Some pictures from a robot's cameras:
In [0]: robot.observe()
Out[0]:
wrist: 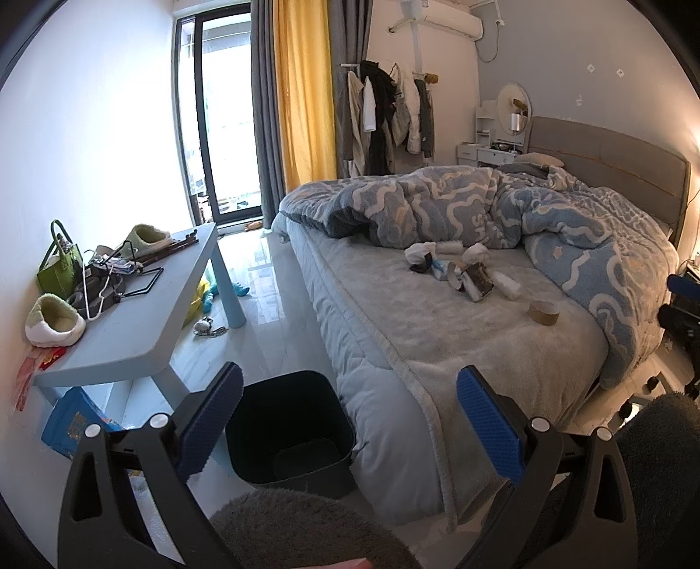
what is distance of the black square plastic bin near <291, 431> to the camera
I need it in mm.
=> 602 millimeters.
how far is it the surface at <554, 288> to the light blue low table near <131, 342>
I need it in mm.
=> 815 millimeters.
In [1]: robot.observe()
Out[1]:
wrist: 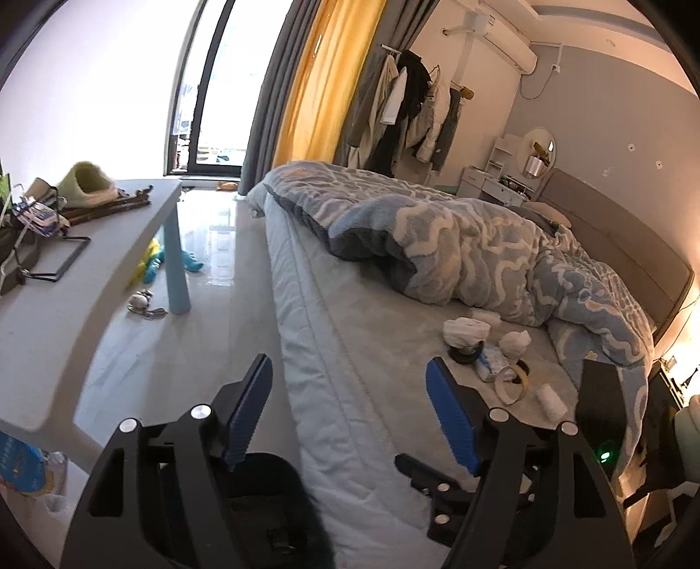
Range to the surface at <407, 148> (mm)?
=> 1938 millimeters.
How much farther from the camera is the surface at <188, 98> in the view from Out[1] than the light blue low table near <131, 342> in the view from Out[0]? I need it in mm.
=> 1072 millimeters.
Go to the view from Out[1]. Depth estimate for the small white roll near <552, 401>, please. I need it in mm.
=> 282 millimeters.
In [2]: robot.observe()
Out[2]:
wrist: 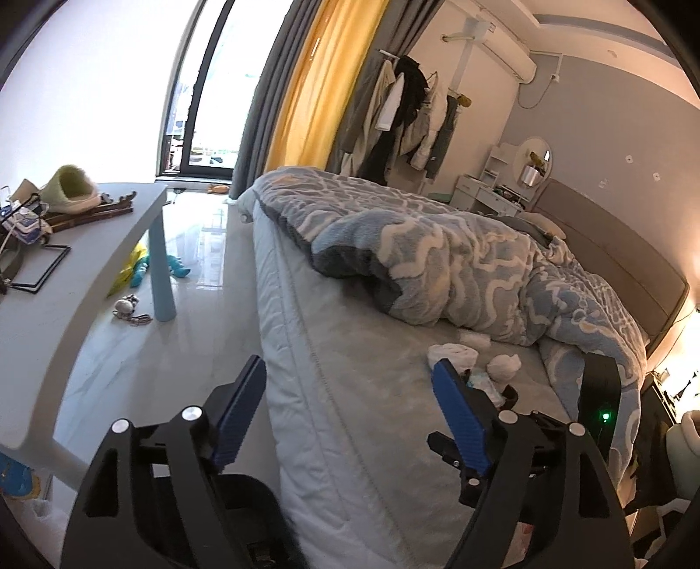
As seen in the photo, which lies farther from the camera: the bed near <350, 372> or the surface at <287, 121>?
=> The surface at <287, 121>.
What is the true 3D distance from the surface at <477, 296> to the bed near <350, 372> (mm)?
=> 262 millimeters.
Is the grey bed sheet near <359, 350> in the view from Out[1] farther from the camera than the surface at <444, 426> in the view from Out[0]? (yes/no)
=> Yes.
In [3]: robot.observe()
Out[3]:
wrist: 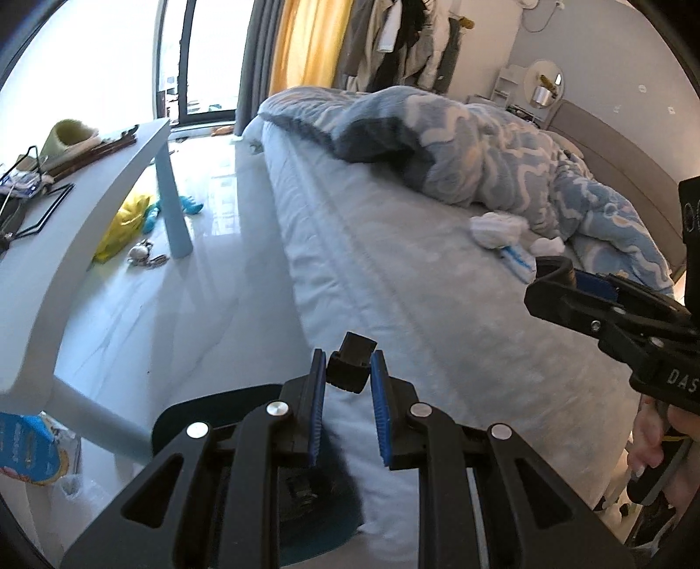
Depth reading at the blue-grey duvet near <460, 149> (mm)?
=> 288 millimeters.
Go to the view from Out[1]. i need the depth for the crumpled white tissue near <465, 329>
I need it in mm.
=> 339 millimeters.
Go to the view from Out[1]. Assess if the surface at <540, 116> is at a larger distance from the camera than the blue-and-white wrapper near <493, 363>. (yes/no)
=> Yes.
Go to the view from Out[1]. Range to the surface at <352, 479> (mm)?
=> 248 millimeters.
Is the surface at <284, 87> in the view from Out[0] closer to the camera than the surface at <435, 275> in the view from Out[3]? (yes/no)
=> No.
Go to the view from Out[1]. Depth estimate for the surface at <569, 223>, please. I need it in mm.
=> 1390 millimeters.
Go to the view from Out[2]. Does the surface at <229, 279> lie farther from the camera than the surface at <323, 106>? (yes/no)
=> No.
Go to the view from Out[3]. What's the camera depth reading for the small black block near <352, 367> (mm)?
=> 118 millimeters.
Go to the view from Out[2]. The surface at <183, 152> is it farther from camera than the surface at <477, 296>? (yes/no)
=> Yes.
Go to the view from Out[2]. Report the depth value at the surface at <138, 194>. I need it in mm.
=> 478 millimeters.
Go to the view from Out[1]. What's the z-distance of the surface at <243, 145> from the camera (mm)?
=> 1885 millimeters.
